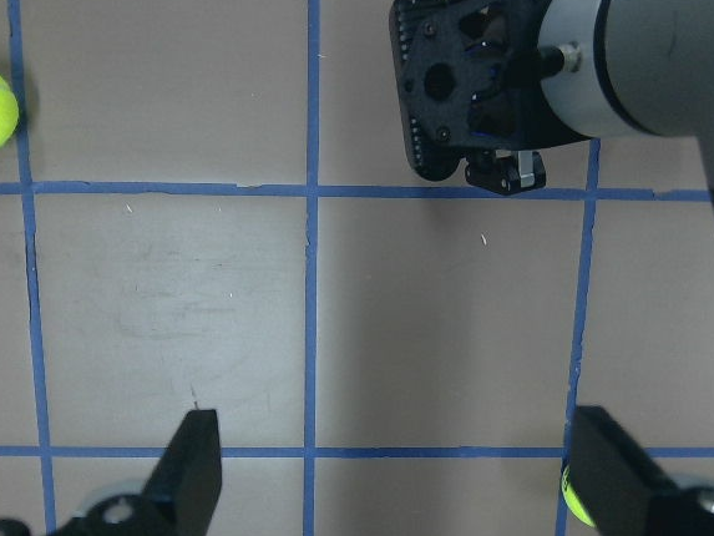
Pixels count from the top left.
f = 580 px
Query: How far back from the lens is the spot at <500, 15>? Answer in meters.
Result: 0.272 m
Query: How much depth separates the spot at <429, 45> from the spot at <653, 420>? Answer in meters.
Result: 0.253 m
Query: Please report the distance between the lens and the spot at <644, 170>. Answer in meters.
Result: 0.502 m
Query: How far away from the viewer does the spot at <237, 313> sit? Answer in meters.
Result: 0.509 m
